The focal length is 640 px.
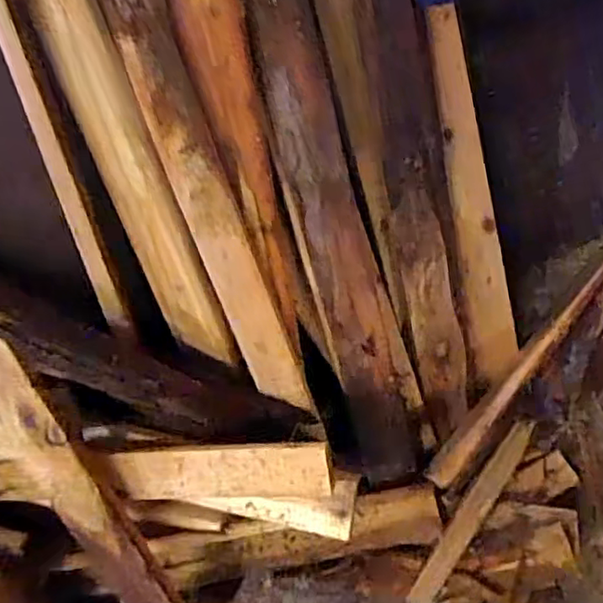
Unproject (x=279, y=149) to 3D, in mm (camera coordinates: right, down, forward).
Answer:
(-18, -123, 513)

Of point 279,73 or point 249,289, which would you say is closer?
point 279,73

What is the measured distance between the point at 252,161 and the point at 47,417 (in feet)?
0.862

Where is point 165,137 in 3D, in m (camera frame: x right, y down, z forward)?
(-0.102, -0.123, 0.480)

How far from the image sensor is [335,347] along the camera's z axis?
0.597 metres

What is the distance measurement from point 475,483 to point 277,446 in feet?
0.835

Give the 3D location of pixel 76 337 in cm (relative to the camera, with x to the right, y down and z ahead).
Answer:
(-18.5, 2.9, 53.8)

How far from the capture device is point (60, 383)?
0.535 metres

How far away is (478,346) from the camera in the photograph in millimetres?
712

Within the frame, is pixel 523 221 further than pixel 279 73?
Yes

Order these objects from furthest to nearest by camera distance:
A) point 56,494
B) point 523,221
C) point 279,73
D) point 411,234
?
1. point 523,221
2. point 411,234
3. point 56,494
4. point 279,73

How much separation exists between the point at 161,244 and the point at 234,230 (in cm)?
7.6

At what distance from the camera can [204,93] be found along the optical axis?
47.6 centimetres

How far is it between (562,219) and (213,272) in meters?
0.516

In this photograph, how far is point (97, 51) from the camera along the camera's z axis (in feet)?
1.537

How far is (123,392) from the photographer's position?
1.829 ft

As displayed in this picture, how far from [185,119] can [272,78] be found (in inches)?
2.87

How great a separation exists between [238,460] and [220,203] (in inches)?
8.15

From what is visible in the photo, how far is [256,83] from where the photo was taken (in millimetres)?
479

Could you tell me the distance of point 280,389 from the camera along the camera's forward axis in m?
0.590

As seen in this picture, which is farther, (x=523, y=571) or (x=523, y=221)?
(x=523, y=221)

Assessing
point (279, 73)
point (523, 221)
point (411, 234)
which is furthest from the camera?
point (523, 221)

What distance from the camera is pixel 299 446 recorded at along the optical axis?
517 millimetres
